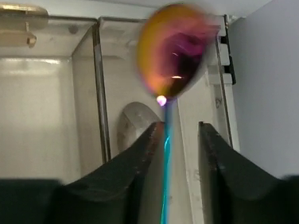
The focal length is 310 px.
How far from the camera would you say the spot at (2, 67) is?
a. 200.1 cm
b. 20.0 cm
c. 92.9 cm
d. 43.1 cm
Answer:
b. 20.0 cm
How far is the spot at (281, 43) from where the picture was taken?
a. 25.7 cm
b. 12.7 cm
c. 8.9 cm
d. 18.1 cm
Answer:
a. 25.7 cm
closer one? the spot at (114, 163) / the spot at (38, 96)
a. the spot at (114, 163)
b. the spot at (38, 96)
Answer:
a. the spot at (114, 163)
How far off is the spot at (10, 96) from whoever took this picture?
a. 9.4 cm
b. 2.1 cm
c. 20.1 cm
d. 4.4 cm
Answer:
c. 20.1 cm
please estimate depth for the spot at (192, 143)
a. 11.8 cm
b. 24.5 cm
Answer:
b. 24.5 cm
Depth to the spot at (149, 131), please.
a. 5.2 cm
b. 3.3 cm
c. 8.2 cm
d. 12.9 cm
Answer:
d. 12.9 cm
